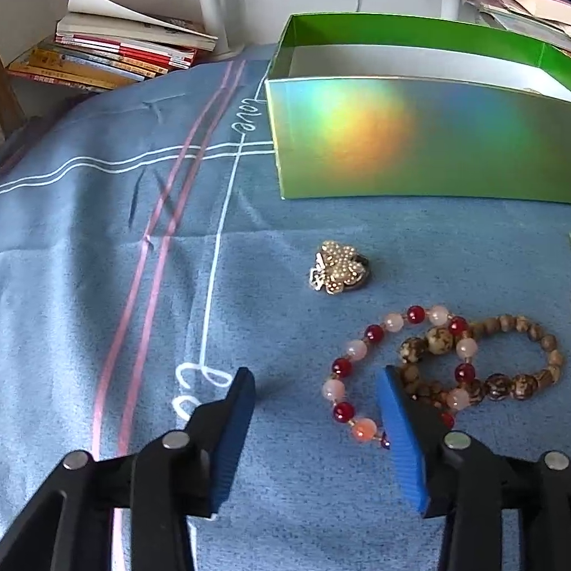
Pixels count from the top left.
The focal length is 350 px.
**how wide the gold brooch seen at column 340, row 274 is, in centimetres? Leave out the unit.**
2.5

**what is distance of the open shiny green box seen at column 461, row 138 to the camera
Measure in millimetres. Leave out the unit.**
153

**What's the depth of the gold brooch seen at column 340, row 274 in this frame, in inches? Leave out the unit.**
5.7

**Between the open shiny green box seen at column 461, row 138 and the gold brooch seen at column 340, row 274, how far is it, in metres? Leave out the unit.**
0.095

